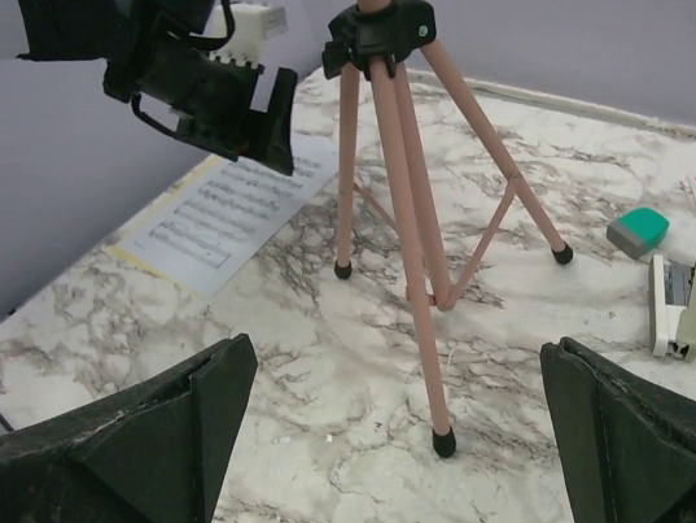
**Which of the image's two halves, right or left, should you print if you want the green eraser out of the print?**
left

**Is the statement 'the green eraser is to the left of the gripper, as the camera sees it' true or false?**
false

